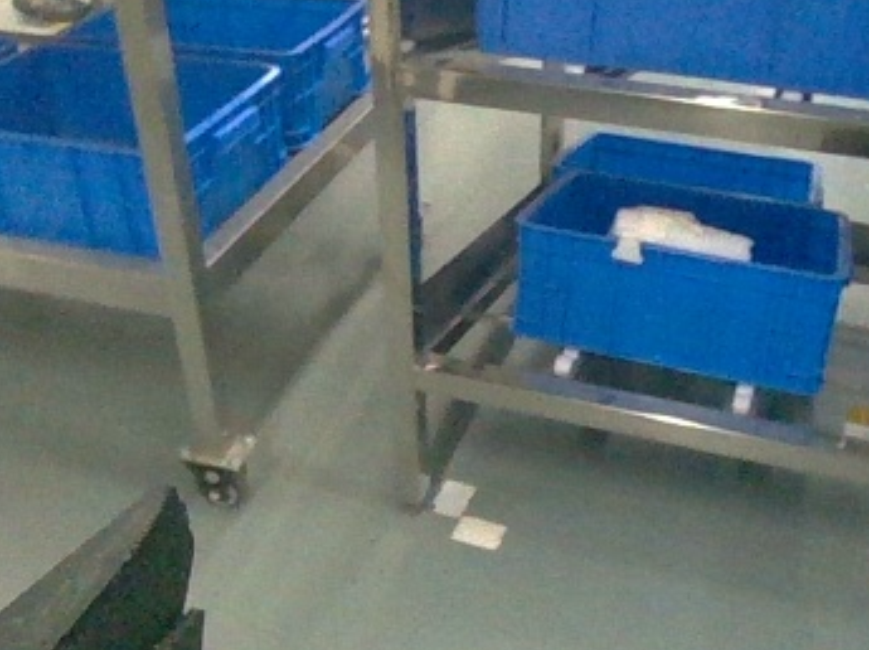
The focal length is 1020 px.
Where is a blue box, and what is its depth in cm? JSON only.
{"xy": [736, 321], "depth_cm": 128.2}
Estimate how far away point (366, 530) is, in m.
1.45
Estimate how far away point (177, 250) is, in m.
1.25
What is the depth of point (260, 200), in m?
1.46
